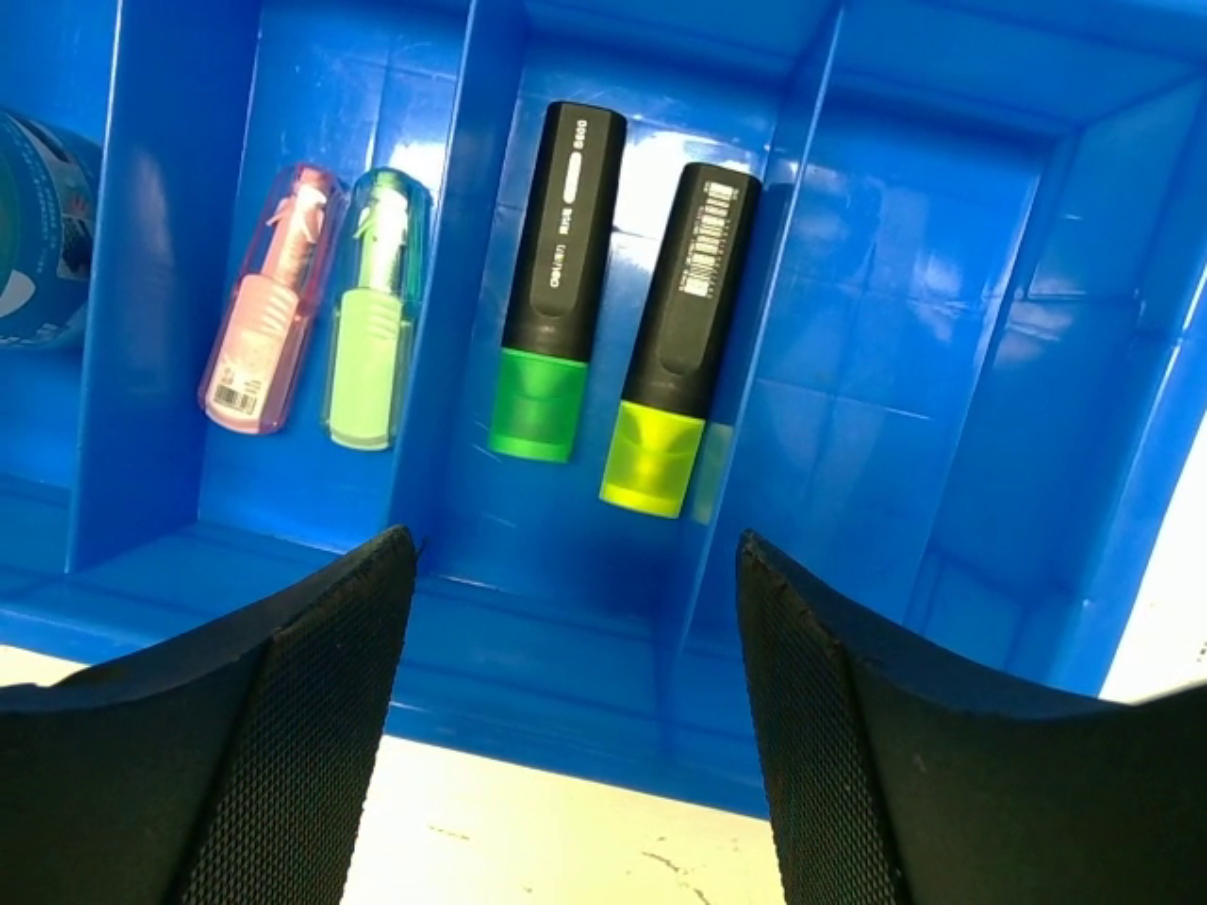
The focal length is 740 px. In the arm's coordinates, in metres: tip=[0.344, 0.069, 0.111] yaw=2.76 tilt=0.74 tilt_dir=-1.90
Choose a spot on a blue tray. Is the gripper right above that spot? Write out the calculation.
Blue tray: at (962, 396)
Spot straight below the gripper: (598, 476)
Error right in the picture: about 0.116 m
Error up in the picture: about 0.026 m
Picture right, in the arm's axes = (cos(yaw), sin(yaw)) = (cos(2.76), sin(2.76)) = (-0.928, 0.372)
Picture up, in the arm's axes = (-sin(yaw), cos(yaw)) = (-0.372, -0.928)
Move = error right * picture right + error up * picture up = 0.116 * (-0.928, 0.372) + 0.026 * (-0.372, -0.928) = (-0.117, 0.019) m
Target = tip + move = (0.344, 0.069) + (-0.117, 0.019) = (0.227, 0.088) m
Length of the move = sqrt((-0.117)^2 + 0.019^2) = 0.119 m
Lined up (within 0.02 m)? 0.119 >= 0.02, so no
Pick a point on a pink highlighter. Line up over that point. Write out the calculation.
Pink highlighter: at (249, 381)
Spot straight below the gripper: (598, 476)
Error right in the picture: about -0.108 m
Error up in the picture: about 0.030 m
Picture right, in the arm's axes = (cos(yaw), sin(yaw)) = (cos(2.76), sin(2.76)) = (-0.928, 0.372)
Picture up, in the arm's axes = (-sin(yaw), cos(yaw)) = (-0.372, -0.928)
Move = error right * picture right + error up * picture up = -0.108 * (-0.928, 0.372) + 0.030 * (-0.372, -0.928) = (0.089, -0.068) m
Target = tip + move = (0.344, 0.069) + (0.089, -0.068) = (0.433, 0.001) m
Length of the move = sqrt(0.089^2 + (-0.068)^2) = 0.112 m
Lined up before moving (within 0.02 m)? 0.112 >= 0.02, so no
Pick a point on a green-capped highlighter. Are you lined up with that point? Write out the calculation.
Green-capped highlighter: at (383, 249)
Spot straight below the gripper: (598, 476)
Error right in the picture: about -0.066 m
Error up in the picture: about 0.070 m
Picture right, in the arm's axes = (cos(yaw), sin(yaw)) = (cos(2.76), sin(2.76)) = (-0.928, 0.372)
Picture up, in the arm's axes = (-sin(yaw), cos(yaw)) = (-0.372, -0.928)
Move = error right * picture right + error up * picture up = -0.066 * (-0.928, 0.372) + 0.070 * (-0.372, -0.928) = (0.035, -0.090) m
Target = tip + move = (0.344, 0.069) + (0.035, -0.090) = (0.379, -0.021) m
Length of the move = sqrt(0.035^2 + (-0.090)^2) = 0.097 m
Lined up (within 0.02 m)? 0.097 >= 0.02, so no
